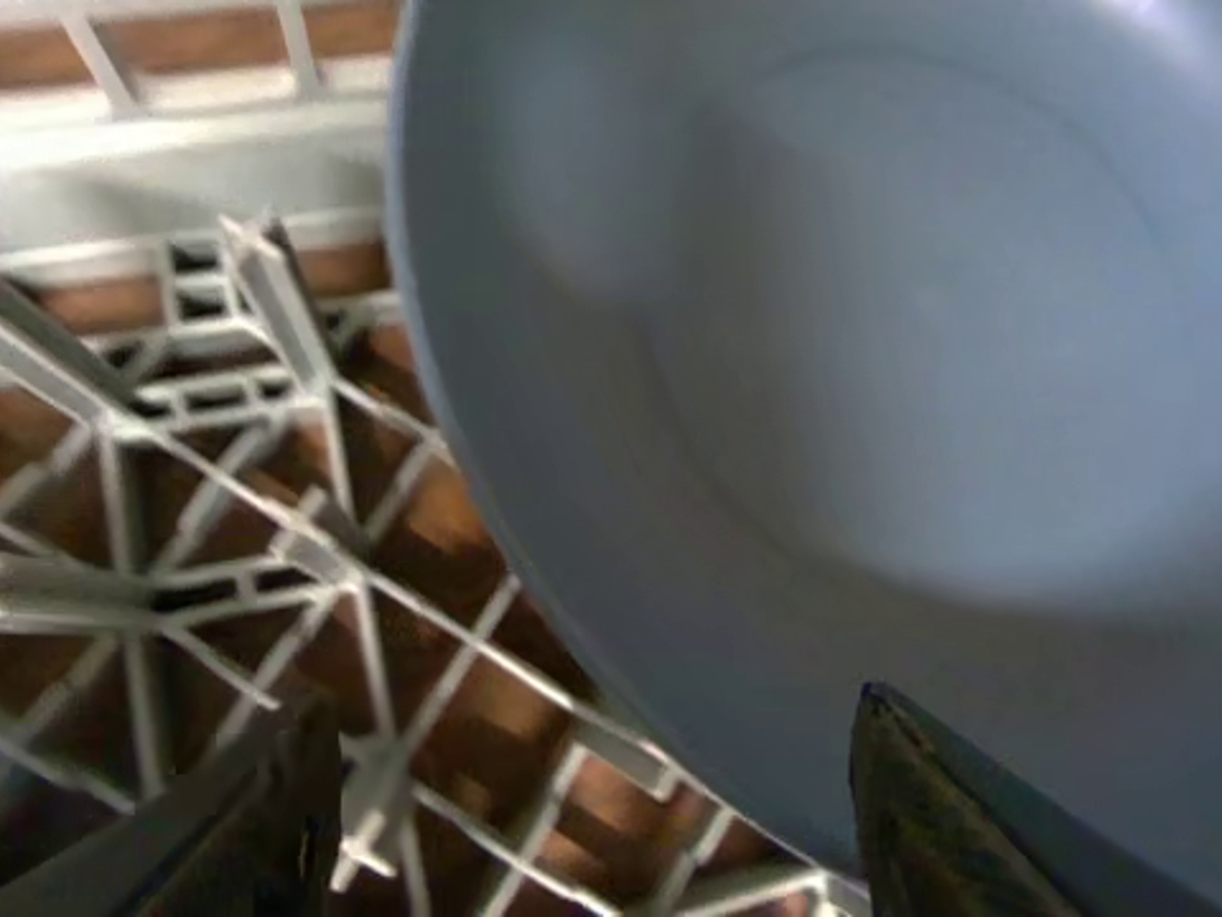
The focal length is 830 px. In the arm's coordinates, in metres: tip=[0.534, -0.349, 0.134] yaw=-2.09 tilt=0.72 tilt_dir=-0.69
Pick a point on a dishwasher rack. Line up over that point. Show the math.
Dishwasher rack: pixel (103, 510)
Where the gripper would land: (502, 720)
Offset right in the image ~ -0.104 m
Offset up in the image ~ 0.050 m
Image right, in the arm's axes = (cos(yaw), sin(yaw)) = (cos(-2.09), sin(-2.09)) = (-0.496, -0.868)
Image up, in the arm's axes = (-sin(yaw), cos(yaw)) = (0.868, -0.496)
Move = offset right * image right + offset up * image up = -0.104 * (-0.496, -0.868) + 0.050 * (0.868, -0.496) = (0.095, 0.065) m
Goal = tip + move = (0.534, -0.349) + (0.095, 0.065) = (0.629, -0.284) m
Length of the move = sqrt(0.095**2 + 0.065**2) = 0.115 m
Lined up before moving (within 0.02 m)? 0.115 >= 0.02, so no
